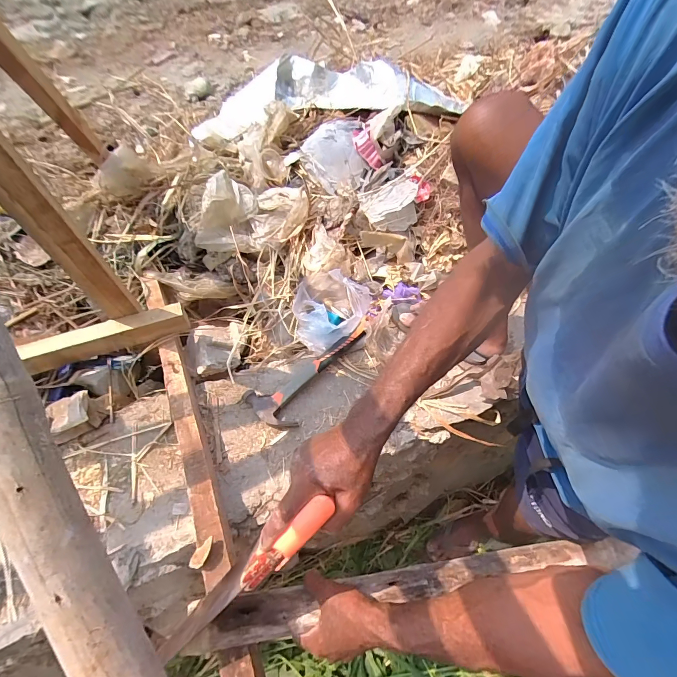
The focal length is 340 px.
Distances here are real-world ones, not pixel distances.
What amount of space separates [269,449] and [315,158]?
2.698 ft

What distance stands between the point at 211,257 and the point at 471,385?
702 mm

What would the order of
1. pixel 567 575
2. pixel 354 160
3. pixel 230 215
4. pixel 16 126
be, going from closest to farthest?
pixel 567 575, pixel 230 215, pixel 354 160, pixel 16 126

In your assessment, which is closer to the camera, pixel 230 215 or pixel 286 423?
pixel 286 423

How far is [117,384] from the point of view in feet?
2.544

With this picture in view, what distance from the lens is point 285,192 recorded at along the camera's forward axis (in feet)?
3.157

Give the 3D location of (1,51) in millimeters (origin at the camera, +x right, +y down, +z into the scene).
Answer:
(-502, -427, 513)

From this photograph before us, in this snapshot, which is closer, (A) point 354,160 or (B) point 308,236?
(B) point 308,236

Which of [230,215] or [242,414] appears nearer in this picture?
[242,414]

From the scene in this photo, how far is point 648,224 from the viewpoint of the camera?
0.632 feet

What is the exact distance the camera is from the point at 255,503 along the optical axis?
63.9 centimetres

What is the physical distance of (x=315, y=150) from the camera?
102.7 cm

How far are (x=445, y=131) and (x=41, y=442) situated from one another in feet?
4.084

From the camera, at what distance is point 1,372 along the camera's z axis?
28.1 cm

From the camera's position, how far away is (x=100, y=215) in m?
0.880

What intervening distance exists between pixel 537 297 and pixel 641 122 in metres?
0.159

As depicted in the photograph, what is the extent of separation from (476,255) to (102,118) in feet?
5.219

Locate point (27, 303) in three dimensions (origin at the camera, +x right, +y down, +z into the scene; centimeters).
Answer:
(-70.2, -7.9, 77.6)

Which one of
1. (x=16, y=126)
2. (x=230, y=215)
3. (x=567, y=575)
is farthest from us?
(x=16, y=126)

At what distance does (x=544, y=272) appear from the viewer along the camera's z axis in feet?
0.966

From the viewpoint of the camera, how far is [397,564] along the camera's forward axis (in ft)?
3.603

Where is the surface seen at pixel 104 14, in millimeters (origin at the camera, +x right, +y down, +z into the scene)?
(-1175, -1629, 1729)

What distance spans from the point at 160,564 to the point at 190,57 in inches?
80.30
